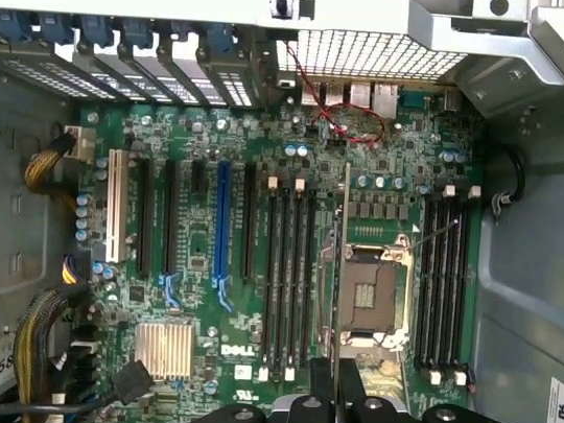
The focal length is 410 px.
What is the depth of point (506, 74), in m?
0.22
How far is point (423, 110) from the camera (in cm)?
32.6
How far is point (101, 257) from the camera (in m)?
0.32
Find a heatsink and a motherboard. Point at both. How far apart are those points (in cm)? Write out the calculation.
Heatsink: pixel (165, 345), depth ≈ 32.5 cm
Motherboard: pixel (213, 211), depth ≈ 32.7 cm
Offset across the image ≈ 11.3 cm
Depth offset = 32.7 - 32.5 = 0.2 cm
Straight-line distance = sqrt(offset across the image^2 + depth offset^2) = sqrt(11.3^2 + 0.2^2) = 11.3 cm
